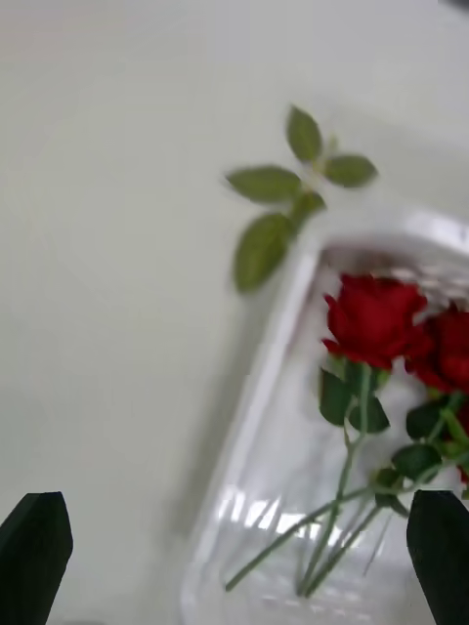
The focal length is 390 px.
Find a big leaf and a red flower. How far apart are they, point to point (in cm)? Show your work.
Big leaf: pixel (268, 183), depth ~ 31.1 cm
Red flower: pixel (375, 322), depth ~ 25.7 cm
Gap in the image plane ~ 13.0 cm
Depth gap = 31.1 - 25.7 = 5.4 cm
Straight-line distance = sqrt(gap in the image plane**2 + depth gap**2) = sqrt(13.0**2 + 5.4**2) = 14.1 cm
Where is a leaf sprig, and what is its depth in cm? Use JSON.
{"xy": [290, 200], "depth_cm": 31.4}
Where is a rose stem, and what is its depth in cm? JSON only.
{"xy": [312, 518], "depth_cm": 35.4}
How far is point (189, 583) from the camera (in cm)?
31.7
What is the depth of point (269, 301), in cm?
32.8
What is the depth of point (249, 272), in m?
0.320
